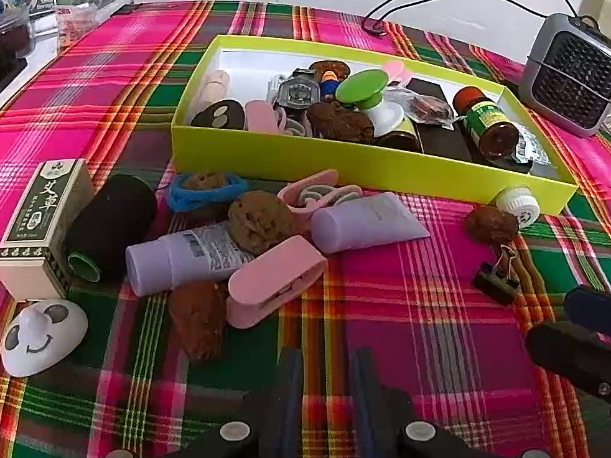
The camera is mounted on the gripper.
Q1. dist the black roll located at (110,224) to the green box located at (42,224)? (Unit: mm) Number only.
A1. 35

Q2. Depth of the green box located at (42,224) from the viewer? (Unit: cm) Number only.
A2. 13.7

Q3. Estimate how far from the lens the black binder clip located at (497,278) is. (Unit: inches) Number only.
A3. 7.9

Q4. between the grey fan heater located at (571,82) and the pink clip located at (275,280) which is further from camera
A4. grey fan heater

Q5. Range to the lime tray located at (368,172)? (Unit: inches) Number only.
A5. 8.7

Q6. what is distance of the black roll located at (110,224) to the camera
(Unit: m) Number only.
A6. 0.148

